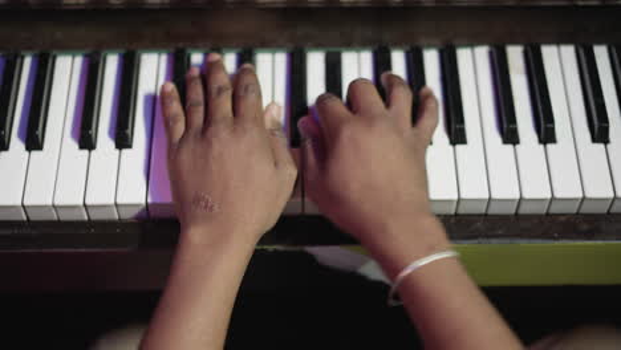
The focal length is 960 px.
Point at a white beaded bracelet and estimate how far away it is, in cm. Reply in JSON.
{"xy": [414, 268], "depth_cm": 68.8}
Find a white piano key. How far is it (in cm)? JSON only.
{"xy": [527, 141], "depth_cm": 75.8}
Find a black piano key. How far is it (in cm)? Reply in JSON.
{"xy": [297, 93], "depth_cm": 76.9}
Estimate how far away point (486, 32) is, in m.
0.794
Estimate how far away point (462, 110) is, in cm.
76.3
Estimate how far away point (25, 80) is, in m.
0.782
